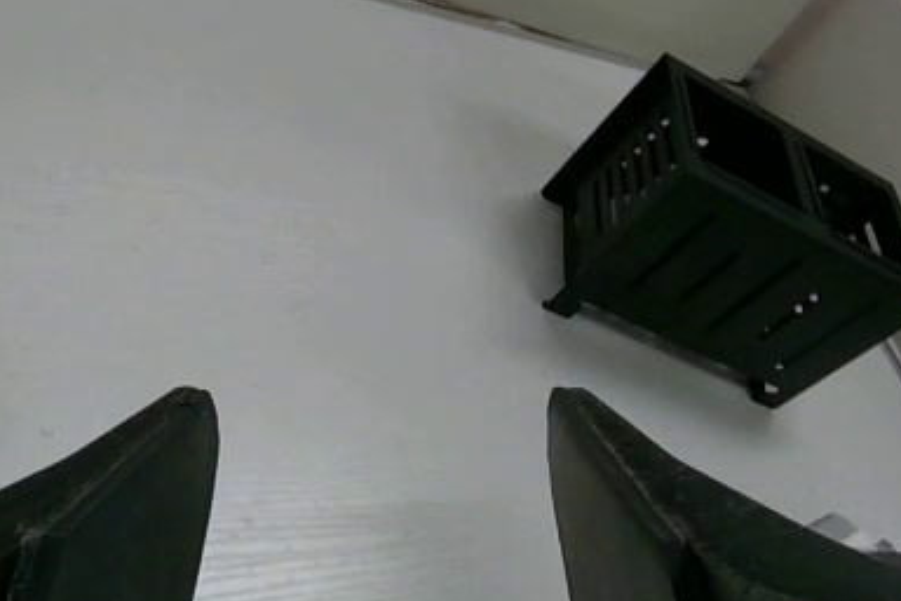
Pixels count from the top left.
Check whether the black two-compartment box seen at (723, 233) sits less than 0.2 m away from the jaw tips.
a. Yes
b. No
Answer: b.
